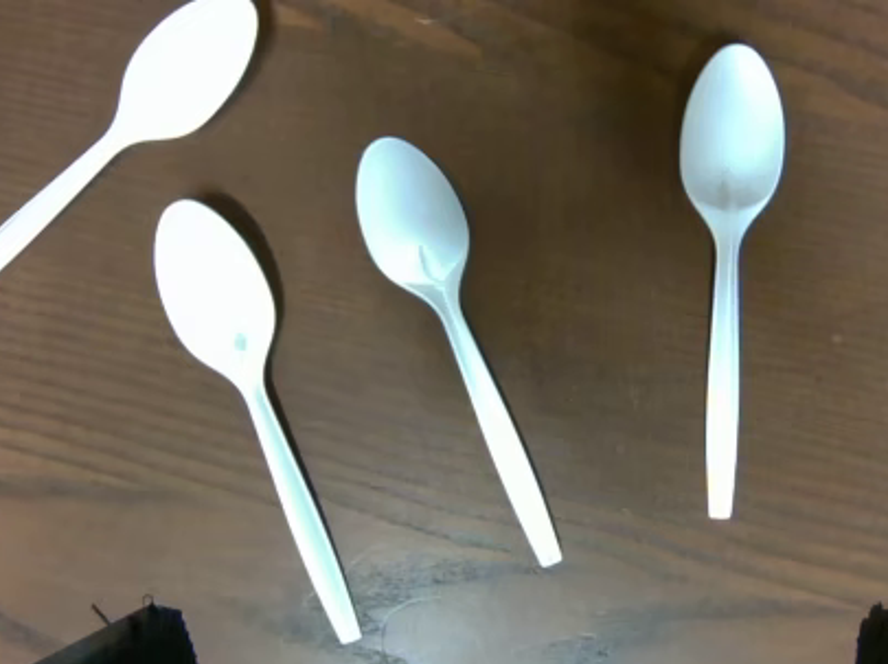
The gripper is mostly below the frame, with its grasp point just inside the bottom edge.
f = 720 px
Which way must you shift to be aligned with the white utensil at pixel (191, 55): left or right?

left

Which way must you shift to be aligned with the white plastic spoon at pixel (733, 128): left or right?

right

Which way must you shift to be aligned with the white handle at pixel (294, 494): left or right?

left

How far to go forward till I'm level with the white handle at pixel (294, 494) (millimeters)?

148 mm

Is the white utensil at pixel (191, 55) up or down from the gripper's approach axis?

up

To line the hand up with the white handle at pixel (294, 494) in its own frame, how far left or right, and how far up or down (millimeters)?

left 81 mm / down 75 mm

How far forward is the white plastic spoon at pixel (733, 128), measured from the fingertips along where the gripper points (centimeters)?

19.9 cm

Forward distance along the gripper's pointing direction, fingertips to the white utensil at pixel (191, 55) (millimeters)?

210 mm

